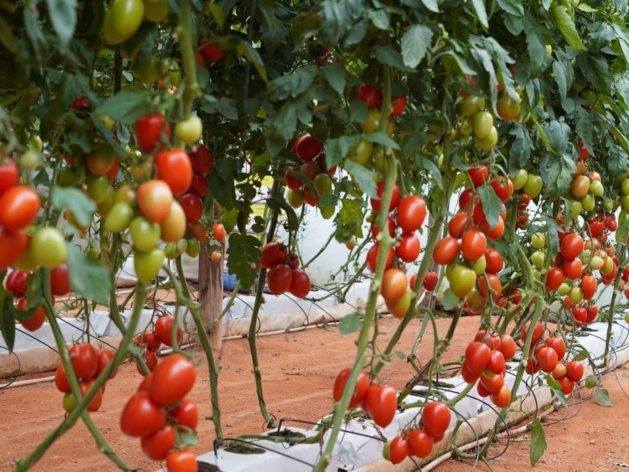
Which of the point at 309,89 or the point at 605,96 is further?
the point at 605,96

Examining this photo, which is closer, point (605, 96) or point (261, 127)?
point (261, 127)

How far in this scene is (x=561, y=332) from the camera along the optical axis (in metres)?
2.20

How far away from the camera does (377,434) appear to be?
210 centimetres

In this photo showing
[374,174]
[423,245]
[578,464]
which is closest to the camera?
[374,174]

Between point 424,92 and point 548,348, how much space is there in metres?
1.16

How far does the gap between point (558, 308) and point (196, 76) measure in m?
1.75

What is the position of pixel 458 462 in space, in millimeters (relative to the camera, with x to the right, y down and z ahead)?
(531, 837, 2615)

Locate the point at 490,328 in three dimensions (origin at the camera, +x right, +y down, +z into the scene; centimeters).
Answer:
(44, 23, 176)

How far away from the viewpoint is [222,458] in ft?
5.16

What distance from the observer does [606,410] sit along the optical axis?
351 centimetres

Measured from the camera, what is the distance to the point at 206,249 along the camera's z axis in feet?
12.4

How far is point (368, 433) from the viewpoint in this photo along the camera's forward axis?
2.09 meters

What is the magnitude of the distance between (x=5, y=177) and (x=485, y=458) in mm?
2283

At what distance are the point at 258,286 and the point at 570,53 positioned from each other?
1050mm

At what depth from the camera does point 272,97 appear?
116 cm

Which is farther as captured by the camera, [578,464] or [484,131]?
[578,464]

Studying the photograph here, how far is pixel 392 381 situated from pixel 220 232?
5.59ft

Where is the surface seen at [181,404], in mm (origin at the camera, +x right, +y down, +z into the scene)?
(-180, 228, 953)

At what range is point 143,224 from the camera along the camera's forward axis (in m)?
0.83

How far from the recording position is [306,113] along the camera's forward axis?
1.13m

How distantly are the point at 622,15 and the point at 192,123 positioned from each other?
1536 millimetres

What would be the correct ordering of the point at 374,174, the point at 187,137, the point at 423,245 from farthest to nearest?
the point at 423,245 > the point at 374,174 > the point at 187,137
